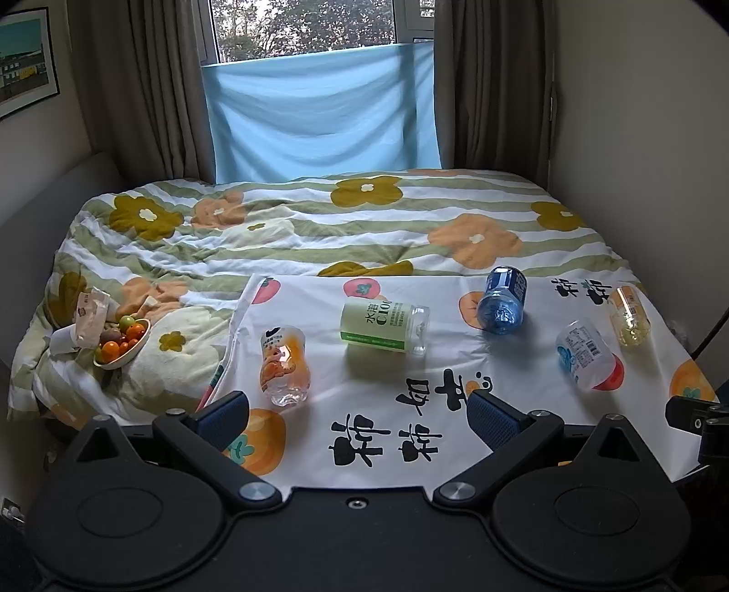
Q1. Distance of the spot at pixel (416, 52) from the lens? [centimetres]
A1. 121.5cm

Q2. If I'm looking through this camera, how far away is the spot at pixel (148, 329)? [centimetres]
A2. 76.1cm

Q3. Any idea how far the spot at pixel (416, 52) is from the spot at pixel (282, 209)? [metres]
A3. 1.012m

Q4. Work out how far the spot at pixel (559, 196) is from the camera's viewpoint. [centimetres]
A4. 132.2cm

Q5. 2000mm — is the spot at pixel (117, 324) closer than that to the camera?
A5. yes

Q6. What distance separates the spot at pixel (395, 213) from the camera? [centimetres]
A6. 108.5cm

